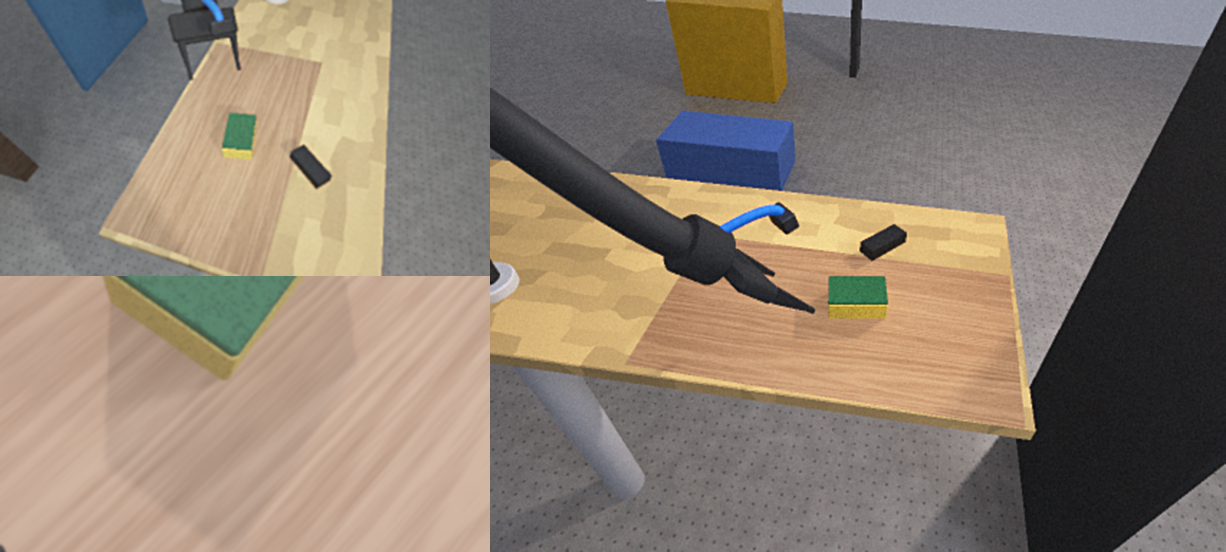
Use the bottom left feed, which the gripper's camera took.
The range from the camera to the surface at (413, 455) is 219 mm.
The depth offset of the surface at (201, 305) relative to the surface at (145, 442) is -28 mm.
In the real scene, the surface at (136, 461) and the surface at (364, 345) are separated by 114 mm, point to point.
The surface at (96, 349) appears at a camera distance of 209 mm.
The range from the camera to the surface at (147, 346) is 212 mm.
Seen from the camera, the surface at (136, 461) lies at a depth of 202 mm.
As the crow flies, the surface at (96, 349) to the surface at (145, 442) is 45 mm.
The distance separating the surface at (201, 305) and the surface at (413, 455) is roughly 114 mm.
